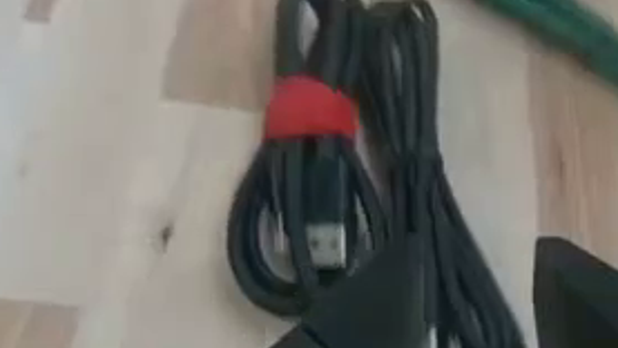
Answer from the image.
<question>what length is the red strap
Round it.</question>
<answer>Approx. 3 cm</answer>
